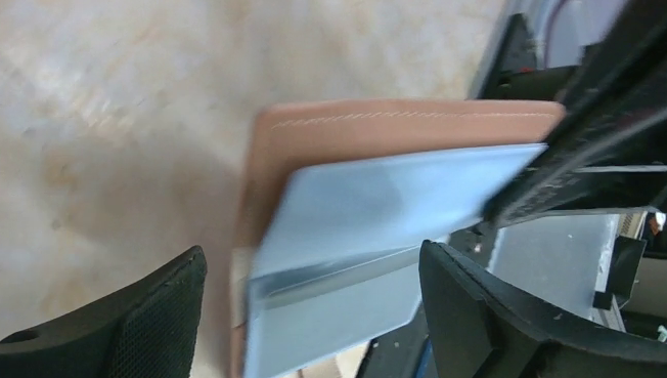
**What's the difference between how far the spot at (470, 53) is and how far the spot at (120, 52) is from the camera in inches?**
8.6

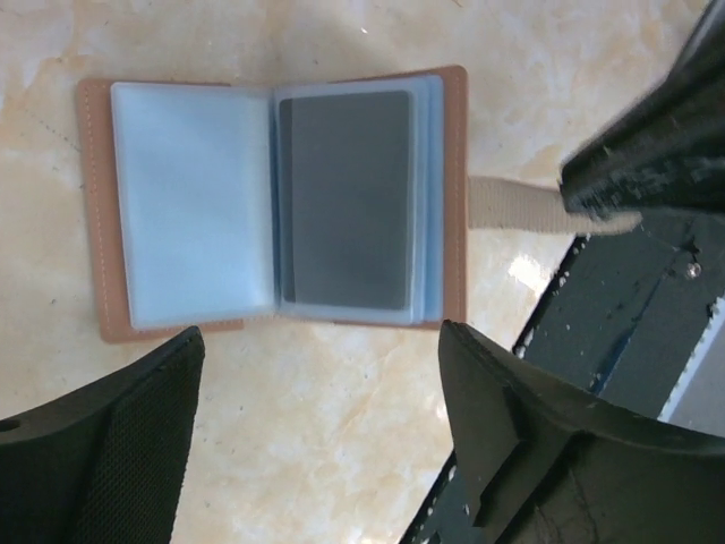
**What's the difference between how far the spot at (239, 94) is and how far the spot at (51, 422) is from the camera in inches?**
5.2

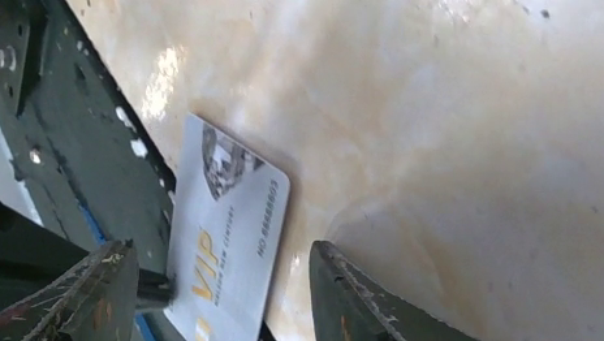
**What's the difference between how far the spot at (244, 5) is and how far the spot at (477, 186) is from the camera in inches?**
1.7

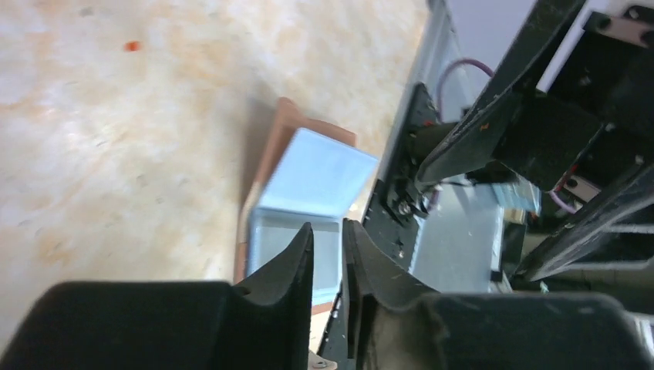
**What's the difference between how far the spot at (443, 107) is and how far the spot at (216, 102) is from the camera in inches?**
13.1

